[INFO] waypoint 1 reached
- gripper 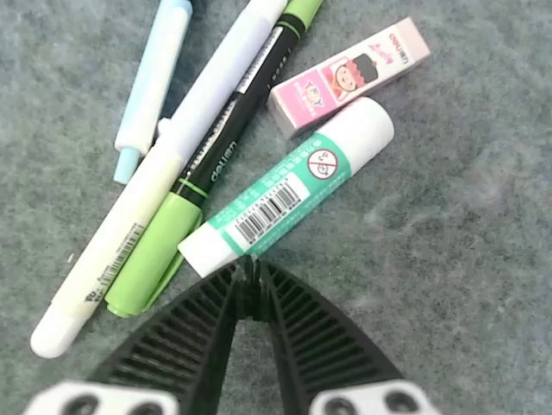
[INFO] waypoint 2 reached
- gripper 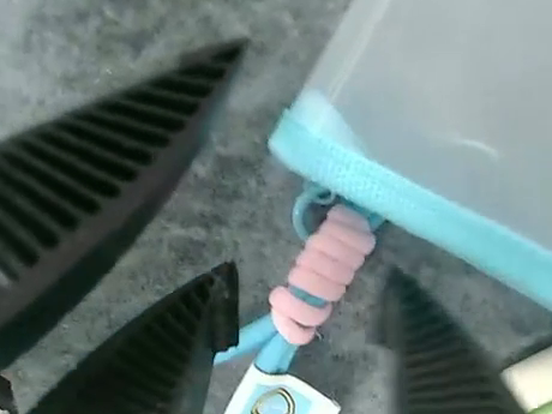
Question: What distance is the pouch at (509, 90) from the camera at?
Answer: About 0.138 meters from the camera.

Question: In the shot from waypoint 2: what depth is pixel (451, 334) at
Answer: Its depth is about 0.106 meters.

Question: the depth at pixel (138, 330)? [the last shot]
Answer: Maybe 0.103 meters.

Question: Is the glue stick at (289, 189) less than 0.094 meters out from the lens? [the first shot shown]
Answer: No

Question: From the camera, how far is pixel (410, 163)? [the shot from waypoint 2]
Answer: 0.145 meters.

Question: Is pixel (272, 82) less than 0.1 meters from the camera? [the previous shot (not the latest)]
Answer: No

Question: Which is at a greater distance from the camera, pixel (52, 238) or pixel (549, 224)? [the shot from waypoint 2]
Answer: That's pixel (549, 224).

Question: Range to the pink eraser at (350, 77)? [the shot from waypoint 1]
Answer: The depth is 0.135 meters.

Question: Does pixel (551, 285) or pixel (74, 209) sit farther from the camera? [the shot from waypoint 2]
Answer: Pixel (551, 285) is farther.

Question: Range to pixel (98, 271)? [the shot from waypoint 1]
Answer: Maybe 0.121 meters.

